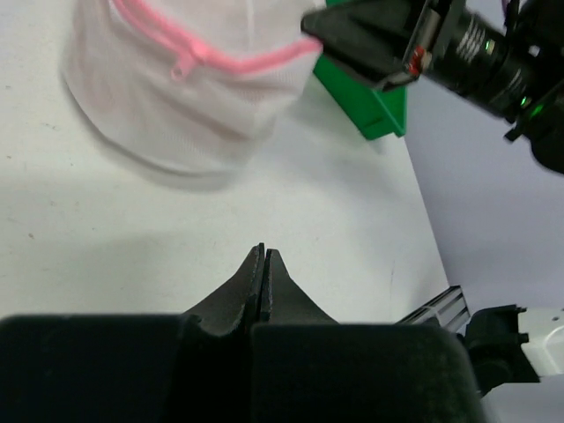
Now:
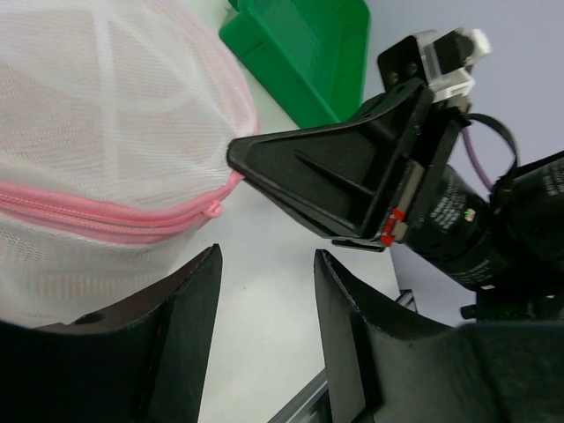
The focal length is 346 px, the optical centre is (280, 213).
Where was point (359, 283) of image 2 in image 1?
on the gripper
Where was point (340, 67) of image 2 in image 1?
hidden
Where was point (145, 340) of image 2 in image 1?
on the gripper
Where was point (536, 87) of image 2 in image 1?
out of view
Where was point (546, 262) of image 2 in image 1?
out of view
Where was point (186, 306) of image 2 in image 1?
on the gripper
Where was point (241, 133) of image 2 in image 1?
moved
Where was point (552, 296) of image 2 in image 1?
out of view
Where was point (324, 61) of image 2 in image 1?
hidden
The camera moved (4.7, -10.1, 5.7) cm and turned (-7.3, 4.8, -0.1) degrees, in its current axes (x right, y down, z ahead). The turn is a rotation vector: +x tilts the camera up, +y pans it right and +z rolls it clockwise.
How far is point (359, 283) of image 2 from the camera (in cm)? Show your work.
Same point in image 1: it moves with the camera, so can't triangulate
Depth: about 10.3 cm
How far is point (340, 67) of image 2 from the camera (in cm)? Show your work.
Same point in image 1: hidden, so can't triangulate
Depth: about 63.0 cm
